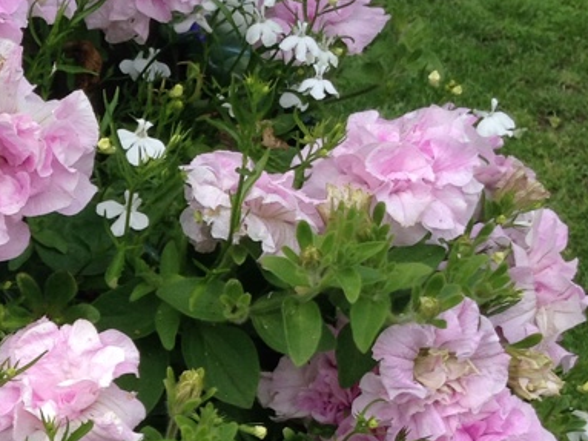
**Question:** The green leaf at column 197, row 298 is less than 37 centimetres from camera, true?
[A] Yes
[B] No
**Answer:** B

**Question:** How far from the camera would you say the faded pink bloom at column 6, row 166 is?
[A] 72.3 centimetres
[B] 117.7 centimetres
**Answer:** A

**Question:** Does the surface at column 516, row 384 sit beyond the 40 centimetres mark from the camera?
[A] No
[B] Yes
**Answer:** B

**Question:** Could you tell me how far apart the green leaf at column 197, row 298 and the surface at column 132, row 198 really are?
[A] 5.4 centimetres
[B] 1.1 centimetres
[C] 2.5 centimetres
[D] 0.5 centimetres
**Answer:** A

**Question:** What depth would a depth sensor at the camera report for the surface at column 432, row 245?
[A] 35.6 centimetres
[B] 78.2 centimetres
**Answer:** B

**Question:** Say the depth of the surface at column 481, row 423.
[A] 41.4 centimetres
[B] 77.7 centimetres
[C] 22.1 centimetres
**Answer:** B

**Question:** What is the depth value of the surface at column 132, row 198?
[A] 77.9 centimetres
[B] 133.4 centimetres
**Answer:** A

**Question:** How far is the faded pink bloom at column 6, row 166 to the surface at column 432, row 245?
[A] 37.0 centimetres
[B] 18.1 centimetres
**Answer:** B

